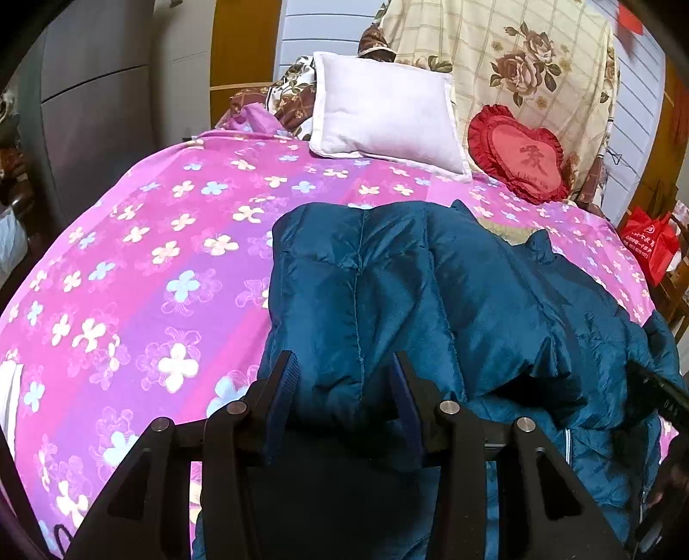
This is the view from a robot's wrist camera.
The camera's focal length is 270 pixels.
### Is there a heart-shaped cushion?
Yes, a red one

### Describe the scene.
A dark teal padded jacket lies on a bed with a pink and purple flowered cover. A pale pillow and a red heart-shaped cushion rest at the head of the bed, near a cream cloth with a rose print. Black gripper fingers reach in from the bottom of the view.

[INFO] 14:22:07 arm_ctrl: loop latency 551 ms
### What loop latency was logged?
551 ms

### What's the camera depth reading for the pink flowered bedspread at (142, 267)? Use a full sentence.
Relative to the camera, the pink flowered bedspread at (142, 267) sits at a depth of 240 mm.

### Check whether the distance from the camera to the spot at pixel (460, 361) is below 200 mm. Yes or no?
yes

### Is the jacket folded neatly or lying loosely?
Lying loosely, partly bunched up

